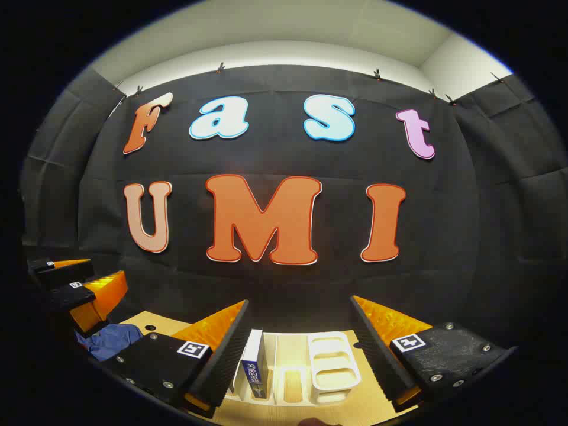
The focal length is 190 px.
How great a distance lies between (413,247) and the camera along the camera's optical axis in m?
0.569

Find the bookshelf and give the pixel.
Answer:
[333, 370]

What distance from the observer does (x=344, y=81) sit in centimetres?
59.2

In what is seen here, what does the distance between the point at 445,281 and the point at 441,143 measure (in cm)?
69.3

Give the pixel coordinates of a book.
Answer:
(254, 364)

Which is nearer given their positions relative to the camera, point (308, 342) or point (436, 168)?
point (308, 342)

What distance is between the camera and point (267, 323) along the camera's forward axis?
62.8 cm

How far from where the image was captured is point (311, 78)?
59.3cm

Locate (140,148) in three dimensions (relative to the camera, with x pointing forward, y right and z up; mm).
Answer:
(537, -559, 287)

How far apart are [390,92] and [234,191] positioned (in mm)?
829

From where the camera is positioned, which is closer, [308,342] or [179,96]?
[308,342]

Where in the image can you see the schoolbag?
[109,342]

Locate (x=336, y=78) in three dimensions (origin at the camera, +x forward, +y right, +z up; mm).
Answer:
(592, 215, 656)

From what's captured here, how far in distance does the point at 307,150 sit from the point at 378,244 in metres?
0.422

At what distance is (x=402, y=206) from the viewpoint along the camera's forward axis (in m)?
0.567

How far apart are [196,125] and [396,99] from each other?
0.842 meters

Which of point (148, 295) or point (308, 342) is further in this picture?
point (148, 295)

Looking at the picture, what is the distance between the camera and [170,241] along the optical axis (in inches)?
23.36

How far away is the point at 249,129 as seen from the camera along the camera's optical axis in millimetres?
595

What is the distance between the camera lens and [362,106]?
58.6cm
